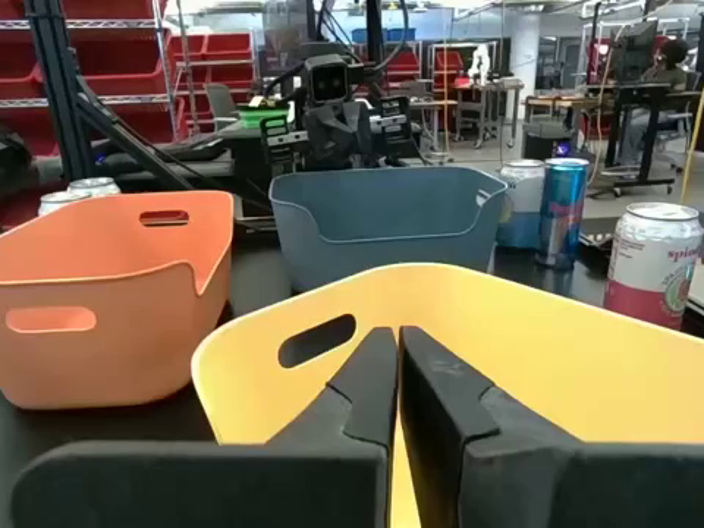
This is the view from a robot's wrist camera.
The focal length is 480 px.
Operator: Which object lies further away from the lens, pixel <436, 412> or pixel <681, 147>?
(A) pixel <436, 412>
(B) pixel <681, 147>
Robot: B
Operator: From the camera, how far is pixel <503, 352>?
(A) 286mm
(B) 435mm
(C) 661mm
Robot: A
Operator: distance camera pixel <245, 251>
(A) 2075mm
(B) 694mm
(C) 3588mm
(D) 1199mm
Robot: B
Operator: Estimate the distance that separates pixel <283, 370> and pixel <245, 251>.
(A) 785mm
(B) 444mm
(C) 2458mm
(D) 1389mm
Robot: B
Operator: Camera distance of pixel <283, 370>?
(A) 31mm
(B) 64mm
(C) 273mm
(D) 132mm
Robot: C
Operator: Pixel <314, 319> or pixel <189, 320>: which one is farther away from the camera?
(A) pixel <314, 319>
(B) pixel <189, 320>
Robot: B
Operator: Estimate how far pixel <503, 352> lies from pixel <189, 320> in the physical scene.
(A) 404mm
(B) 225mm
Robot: B
